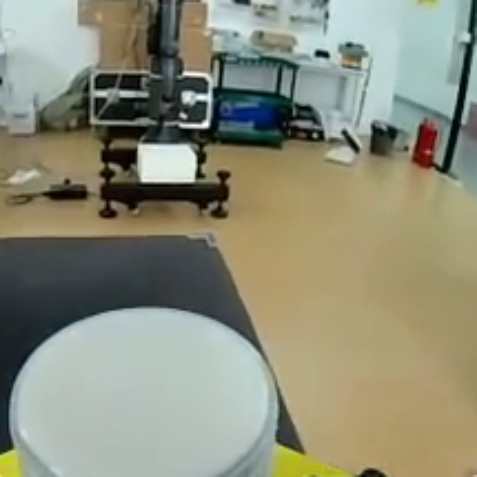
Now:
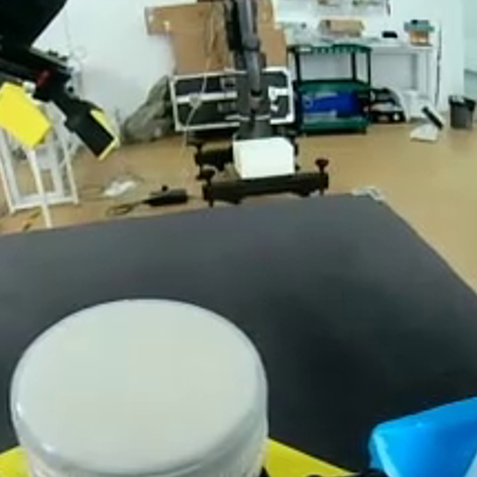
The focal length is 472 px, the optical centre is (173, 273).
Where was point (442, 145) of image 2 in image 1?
[357, 169]
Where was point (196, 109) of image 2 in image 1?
[110, 105]
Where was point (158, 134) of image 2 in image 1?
[73, 124]
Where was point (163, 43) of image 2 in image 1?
[91, 34]
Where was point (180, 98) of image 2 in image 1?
[98, 92]
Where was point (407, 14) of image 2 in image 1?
[343, 36]
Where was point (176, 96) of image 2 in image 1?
[94, 89]
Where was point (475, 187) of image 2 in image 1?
[380, 215]
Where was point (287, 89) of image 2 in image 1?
[206, 95]
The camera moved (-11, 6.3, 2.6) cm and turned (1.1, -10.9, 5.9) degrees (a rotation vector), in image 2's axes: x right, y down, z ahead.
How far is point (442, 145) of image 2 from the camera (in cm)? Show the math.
In image 1: (357, 169)
Lens distortion: too large to triangulate
Estimated depth ≈ 314.2 cm
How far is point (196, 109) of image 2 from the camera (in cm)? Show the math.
In image 1: (110, 105)
Lens distortion: too large to triangulate
Estimated depth ≈ 345.9 cm
